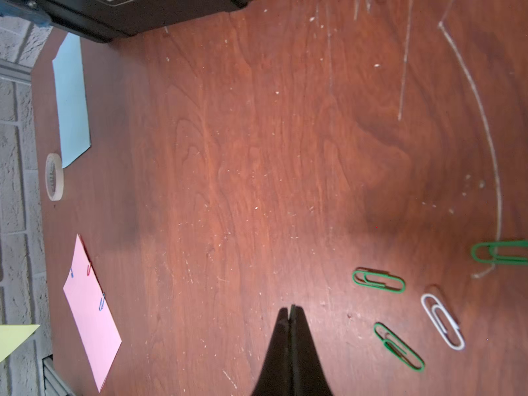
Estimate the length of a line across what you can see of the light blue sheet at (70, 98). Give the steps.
Physical span ≈ 21.1 cm
Edges: (65, 37), (76, 158)
Span in the image = √((76 - 65)² + (158 - 37)²) = 121 px
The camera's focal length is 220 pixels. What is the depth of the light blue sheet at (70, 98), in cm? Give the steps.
Distance from the camera = focal length × physical span / span in the image = 220 × 21.1 / 121 = 38.4 cm
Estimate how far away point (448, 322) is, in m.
0.11
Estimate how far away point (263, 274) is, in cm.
17.2
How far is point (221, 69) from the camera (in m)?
0.19
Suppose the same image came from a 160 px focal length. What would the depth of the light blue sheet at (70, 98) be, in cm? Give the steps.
Distance from the camera = focal length × physical span / span in the image = 160 × 21.1 / 121 = 27.9 cm
